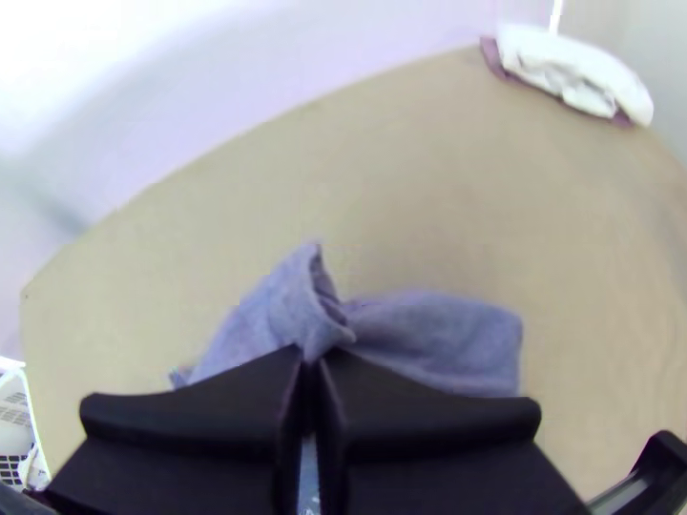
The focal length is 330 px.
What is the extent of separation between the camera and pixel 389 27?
0.485m

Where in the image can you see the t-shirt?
(455,333)

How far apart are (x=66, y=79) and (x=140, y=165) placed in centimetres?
20.7

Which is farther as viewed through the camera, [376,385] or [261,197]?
[261,197]

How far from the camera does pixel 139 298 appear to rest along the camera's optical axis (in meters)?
0.343

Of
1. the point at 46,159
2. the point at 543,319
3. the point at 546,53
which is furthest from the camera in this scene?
the point at 546,53

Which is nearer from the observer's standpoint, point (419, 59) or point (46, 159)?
point (46, 159)

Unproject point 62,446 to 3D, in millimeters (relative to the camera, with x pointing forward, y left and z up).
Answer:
(265, 372, -260)

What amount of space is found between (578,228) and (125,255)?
1.919 feet

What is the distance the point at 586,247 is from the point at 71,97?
0.690m

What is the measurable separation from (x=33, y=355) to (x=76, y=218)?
0.837 ft

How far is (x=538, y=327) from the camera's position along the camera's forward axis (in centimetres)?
29.2

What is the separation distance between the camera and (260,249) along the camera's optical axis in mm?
355

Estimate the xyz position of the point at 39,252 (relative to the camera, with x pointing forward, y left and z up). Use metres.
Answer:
(0.424, 0.569, 0.014)

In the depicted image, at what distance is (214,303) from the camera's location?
0.333 m

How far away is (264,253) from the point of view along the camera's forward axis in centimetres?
35.2

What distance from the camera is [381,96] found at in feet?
1.446

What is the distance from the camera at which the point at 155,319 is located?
33.1cm
